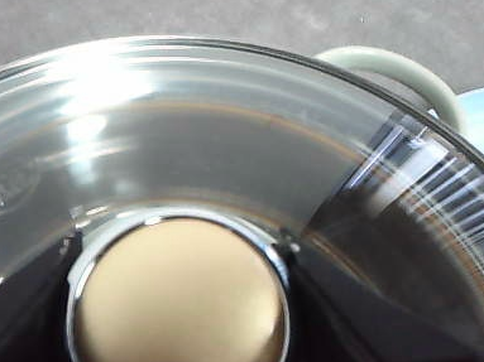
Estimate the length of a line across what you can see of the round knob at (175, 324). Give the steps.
True size ≈ 3.7 cm
Edges: (75, 324), (286, 324)
Size in the image = 286 − 75 = 211 px
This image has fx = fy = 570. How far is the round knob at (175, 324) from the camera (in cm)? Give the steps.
Depth = focal length × true size / size in the image = 570 × 3.7 / 211 = 10.0 cm
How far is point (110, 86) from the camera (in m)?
0.21
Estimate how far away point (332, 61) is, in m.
0.26
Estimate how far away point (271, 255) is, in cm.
10.9
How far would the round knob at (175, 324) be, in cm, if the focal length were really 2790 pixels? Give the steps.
Depth = focal length × true size / size in the image = 2790 × 3.7 / 211 = 48.9 cm
